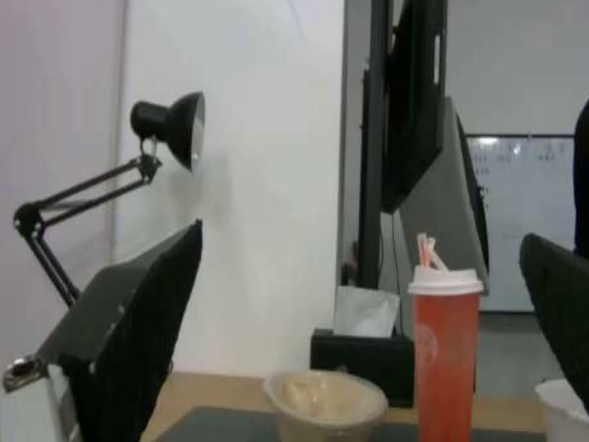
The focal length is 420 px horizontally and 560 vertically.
Give the 3D distance separating the red drink cup at (445, 365) and point (211, 203). Answer in a sentence.
=> A straight line from the red drink cup at (445, 365) to point (211, 203) would be 67.0 centimeters long.
How far back from the lens is the red drink cup at (445, 365)? Answer in a sentence.
=> The red drink cup at (445, 365) is at a depth of 46.1 centimeters.
Tell me the distance from the camera to the black tissue box at (363, 358). Answer in a sentence.
=> The distance between the lens and the black tissue box at (363, 358) is 77.5 centimeters.
How far away from the viewer does point (506, 169) sit? Answer in a sentence.
=> Along the camera's viewing axis, point (506, 169) is 283.7 centimeters out.
I need the depth offset of point (523, 370) relative to point (368, 428), please. Answer in a sentence.
=> Point (523, 370) is farther from the camera than point (368, 428) by 253.4 centimeters.
dist point (454, 33) to the black tissue box at (363, 358)? Answer in a sentence.
=> Measured in 3D, the distance from point (454, 33) to the black tissue box at (363, 358) is 282.6 centimeters.
